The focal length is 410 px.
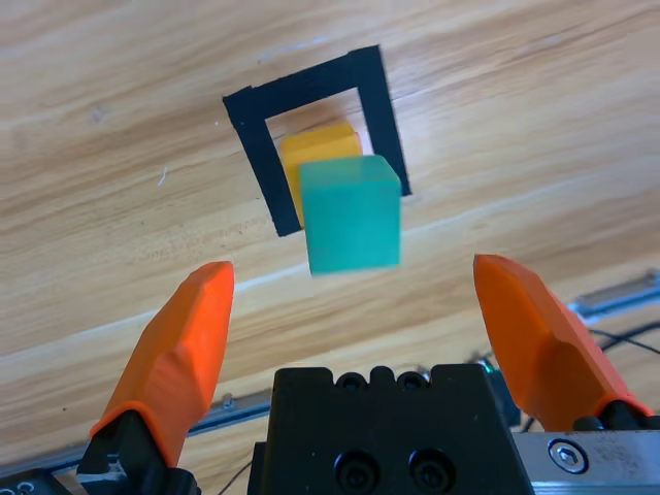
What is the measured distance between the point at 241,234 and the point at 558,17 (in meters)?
0.249

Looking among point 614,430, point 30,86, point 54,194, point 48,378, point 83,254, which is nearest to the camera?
point 614,430

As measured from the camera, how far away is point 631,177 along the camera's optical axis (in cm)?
30.2

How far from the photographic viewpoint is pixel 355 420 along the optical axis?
6.7 cm

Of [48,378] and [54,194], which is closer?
[54,194]

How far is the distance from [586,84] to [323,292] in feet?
0.772

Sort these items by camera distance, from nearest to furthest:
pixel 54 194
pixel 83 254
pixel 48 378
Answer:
pixel 54 194 < pixel 83 254 < pixel 48 378

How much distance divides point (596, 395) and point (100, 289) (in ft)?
1.062

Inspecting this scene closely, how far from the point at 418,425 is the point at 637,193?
339mm

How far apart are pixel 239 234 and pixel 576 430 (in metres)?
0.253

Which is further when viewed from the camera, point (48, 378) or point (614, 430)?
point (48, 378)

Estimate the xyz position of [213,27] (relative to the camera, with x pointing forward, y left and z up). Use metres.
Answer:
(0.235, 0.067, 0.131)

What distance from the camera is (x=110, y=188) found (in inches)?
10.79

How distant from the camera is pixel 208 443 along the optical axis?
399 millimetres

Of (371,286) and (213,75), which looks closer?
(213,75)

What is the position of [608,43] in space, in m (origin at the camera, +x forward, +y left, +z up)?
(0.257, -0.179, 0.132)

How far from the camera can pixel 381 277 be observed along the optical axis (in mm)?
325

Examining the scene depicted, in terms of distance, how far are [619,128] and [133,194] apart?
0.343m

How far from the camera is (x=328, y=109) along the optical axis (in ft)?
0.859

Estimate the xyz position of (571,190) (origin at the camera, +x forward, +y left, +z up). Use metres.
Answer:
(0.303, -0.183, 0.046)

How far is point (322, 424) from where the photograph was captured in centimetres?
6.6

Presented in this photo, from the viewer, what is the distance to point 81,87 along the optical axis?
0.800 ft

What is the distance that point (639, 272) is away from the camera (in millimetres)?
345
